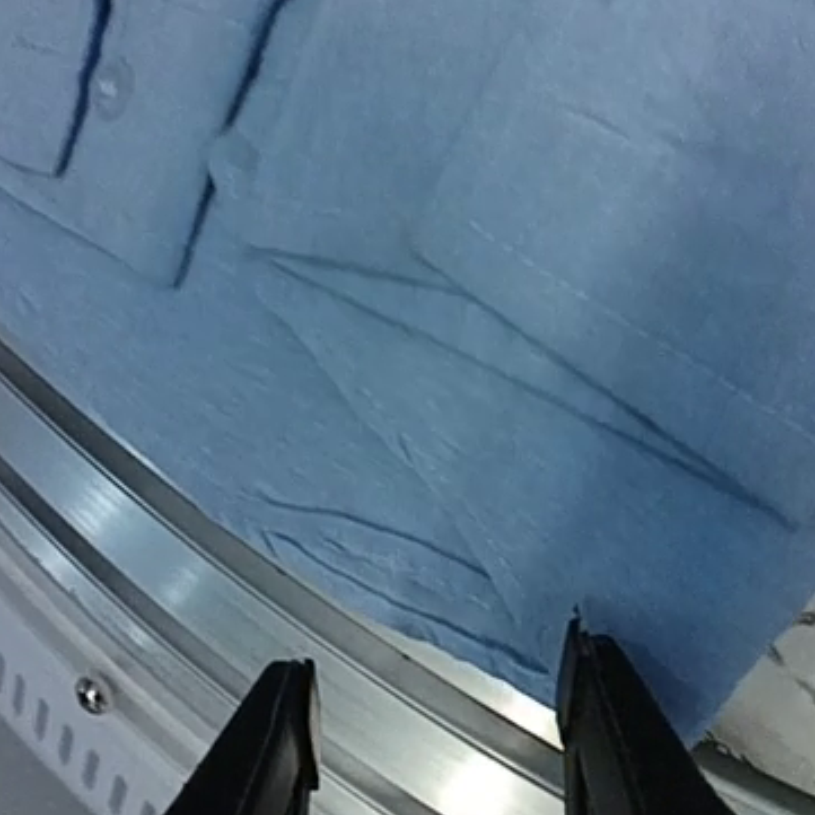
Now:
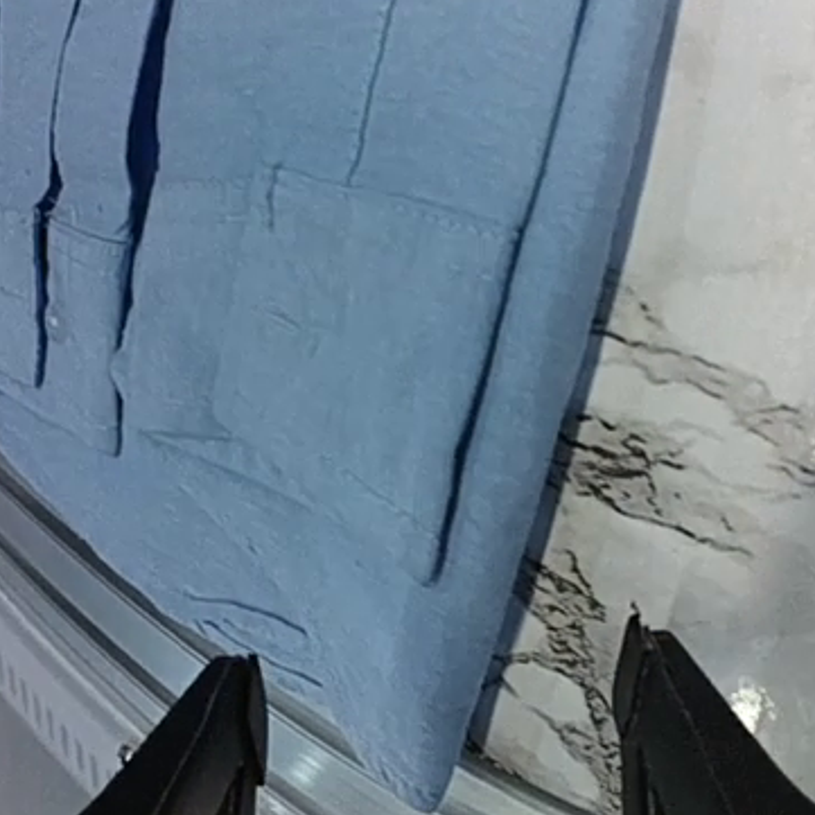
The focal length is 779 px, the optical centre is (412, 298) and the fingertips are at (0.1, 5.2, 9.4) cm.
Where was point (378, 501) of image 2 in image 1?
[738, 397]
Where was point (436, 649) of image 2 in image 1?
[775, 614]
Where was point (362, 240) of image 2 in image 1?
[775, 43]
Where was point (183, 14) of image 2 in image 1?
out of view
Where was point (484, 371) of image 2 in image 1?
out of view
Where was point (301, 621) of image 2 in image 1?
[474, 554]
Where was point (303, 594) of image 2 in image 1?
[488, 518]
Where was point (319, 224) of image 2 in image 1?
[697, 9]
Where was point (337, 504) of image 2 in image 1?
[644, 395]
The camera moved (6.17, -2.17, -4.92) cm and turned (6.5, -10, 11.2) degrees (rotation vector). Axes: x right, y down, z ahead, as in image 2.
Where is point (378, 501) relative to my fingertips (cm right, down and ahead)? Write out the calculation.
In image 1: (738, 397)
Lens distortion: significant, but it mostly cancels in the depth
Corrected for the turn = (738, 397) rotated by (-6.5, 10, -11.2) degrees = (944, 415)
Shift in x = 944 - 378 = 566 px
Pixels from centre = 944 - 412 = 532 px
Depth = (focal length · move right - pixels from centre · move ahead) / shift = (779 · 6.17 - 532 · (-4.92)) / 566 = (4806.43 - (-2617.44)) / 566 = 7423.87 / 566 = 13.1 cm
Right of the camera = (x - centre x) · depth / focal length = (378 - 412) · 13.1 / 779 = -0.6 cm
Down from the camera = (y - centre y) · depth / focal length = (501 - 298) · 13.1 / 779 = 3.4 cm
From the fingertips = (right, down, depth) - fingertips = (-0.6, 3.4, 13.1) - (0.1, 5.2, 9.4) = (-0.7, -1.8, 3.7) cm
Between the fingers? no
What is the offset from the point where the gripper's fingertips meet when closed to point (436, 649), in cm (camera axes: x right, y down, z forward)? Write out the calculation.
In image 1: (775, 614)
Lens distortion: significant, but it mostly cancels in the depth
Corrected for the turn = (775, 614) rotated by (-6.5, 10, -11.2) degrees = (1060, 660)
Shift in x = 1060 - 436 = 624 px
Pixels from centre = 1060 - 412 = 648 px
Depth = (focal length · move right - pixels from centre · move ahead) / shift = (779 · 6.17 - 648 · (-4.92)) / 624 = (4806.43 - (-3188.16)) / 624 = 7994.59 / 624 = 12.8 cm
Right of the camera ≈ 0.4 cm
Down from the camera ≈ 6.2 cm
From the fingertips = (right, down, depth) - fingertips = (0.4, 6.2, 12.8) - (0.1, 5.2, 9.4) = (0.3, 1.0, 3.4) cm
Between the fingers? no
